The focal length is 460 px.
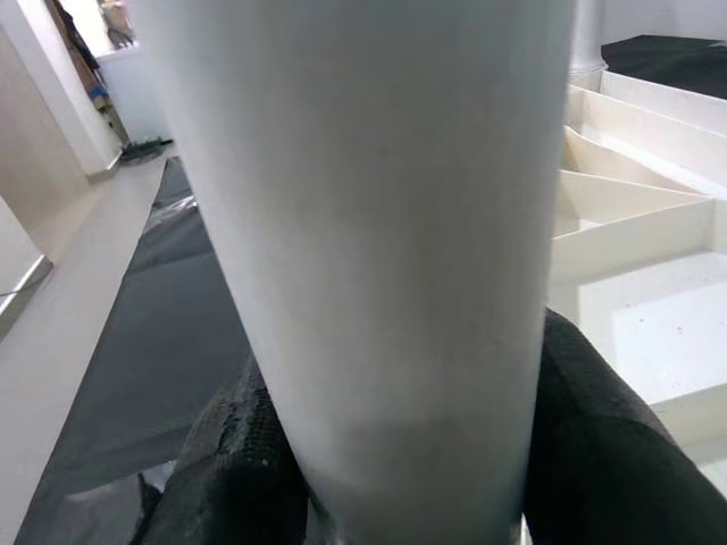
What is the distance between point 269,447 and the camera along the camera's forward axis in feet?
0.200

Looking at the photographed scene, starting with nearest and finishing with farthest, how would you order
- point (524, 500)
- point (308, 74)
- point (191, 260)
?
1. point (308, 74)
2. point (524, 500)
3. point (191, 260)

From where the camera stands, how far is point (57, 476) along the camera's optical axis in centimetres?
30.1

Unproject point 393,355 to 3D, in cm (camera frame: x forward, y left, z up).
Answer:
(5.1, -0.3, -0.9)

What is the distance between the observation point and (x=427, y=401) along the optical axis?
0.171 feet

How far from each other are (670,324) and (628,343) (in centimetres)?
3.1

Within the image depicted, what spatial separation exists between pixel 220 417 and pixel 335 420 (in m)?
0.020

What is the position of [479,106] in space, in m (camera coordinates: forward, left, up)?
(0.046, -0.011, 0.017)

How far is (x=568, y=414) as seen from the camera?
6.0cm

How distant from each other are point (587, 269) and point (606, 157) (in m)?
0.130

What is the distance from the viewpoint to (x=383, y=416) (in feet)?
0.174

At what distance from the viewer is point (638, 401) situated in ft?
0.202

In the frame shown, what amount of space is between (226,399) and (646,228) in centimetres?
30.6

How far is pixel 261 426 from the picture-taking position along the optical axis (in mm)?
63

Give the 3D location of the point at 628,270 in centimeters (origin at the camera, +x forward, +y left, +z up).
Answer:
(29.8, -16.9, 0.0)

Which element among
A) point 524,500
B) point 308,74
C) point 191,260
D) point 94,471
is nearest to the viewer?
point 308,74

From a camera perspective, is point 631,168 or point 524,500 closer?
point 524,500

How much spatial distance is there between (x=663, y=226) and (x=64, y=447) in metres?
0.428

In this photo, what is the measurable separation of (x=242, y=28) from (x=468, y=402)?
1.77 inches

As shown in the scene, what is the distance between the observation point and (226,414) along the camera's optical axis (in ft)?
0.212

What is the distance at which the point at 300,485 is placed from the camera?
0.065 metres

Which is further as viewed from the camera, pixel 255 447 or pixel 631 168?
pixel 631 168
